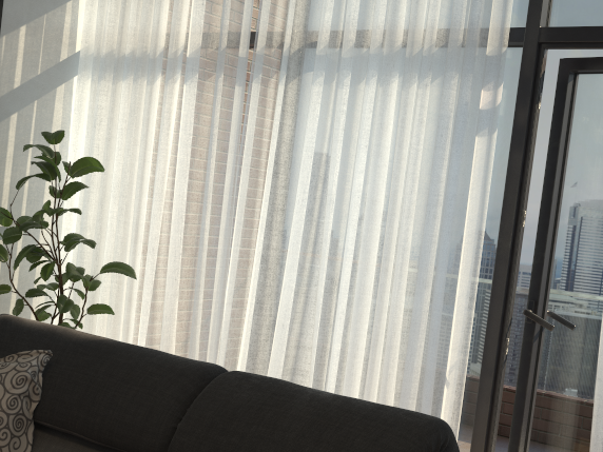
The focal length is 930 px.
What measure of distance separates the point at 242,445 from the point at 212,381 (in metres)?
0.25

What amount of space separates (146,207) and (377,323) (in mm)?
1448

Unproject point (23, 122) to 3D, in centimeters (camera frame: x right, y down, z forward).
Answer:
(-141, -52, 472)

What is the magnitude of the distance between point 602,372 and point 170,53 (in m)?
2.50

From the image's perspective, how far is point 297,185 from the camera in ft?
13.6

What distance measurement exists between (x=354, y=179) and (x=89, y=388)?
5.89ft

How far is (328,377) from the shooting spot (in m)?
4.01

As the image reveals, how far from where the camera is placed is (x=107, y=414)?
2440 millimetres

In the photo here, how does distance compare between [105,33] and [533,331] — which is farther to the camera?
[105,33]

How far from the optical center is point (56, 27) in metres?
4.84

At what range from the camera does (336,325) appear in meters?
4.00

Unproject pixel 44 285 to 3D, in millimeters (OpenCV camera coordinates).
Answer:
(-1292, 297, 4651)

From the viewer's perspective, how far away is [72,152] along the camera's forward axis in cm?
487

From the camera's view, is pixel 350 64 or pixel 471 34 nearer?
pixel 471 34

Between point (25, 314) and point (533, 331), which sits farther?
point (25, 314)

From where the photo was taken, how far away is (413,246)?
3.87 metres

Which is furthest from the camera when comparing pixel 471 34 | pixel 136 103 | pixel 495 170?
pixel 136 103

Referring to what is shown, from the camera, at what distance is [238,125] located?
429 cm

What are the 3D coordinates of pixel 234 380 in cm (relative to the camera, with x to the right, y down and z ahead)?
(-17, 40, 240)

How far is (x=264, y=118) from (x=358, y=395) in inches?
51.9

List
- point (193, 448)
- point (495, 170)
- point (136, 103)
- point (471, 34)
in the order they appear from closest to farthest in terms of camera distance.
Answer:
point (193, 448), point (471, 34), point (495, 170), point (136, 103)

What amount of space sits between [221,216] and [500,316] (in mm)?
1339

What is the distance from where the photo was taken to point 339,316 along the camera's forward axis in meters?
3.99
